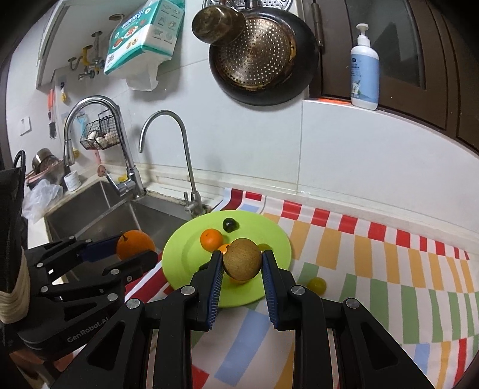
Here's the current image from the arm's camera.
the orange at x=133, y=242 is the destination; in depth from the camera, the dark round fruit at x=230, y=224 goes closer
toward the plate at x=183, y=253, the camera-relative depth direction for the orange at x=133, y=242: farther
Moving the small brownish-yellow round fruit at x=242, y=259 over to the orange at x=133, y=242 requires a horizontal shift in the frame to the left.
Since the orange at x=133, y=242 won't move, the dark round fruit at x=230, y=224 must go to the left in the image to meet it.
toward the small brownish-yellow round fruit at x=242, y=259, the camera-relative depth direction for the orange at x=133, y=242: closer
